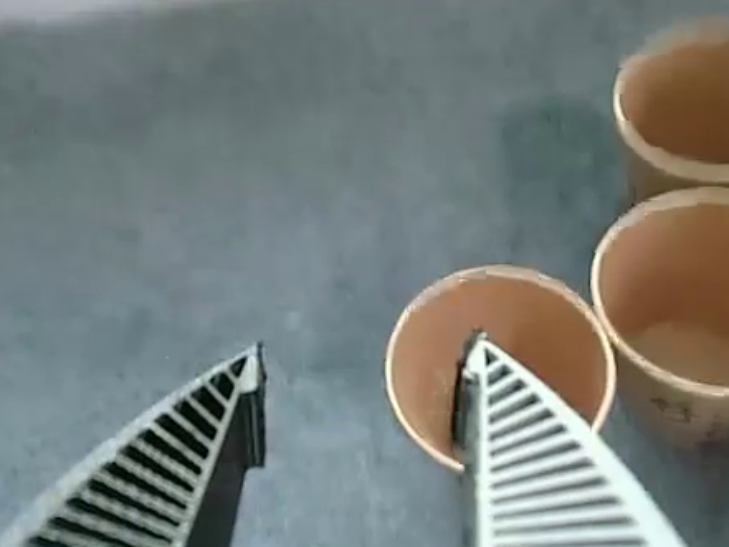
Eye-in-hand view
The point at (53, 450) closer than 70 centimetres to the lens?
Yes
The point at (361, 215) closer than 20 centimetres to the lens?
No
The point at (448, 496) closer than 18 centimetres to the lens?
No
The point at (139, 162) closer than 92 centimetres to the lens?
Yes
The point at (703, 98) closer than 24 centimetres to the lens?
No
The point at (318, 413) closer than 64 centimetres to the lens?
Yes
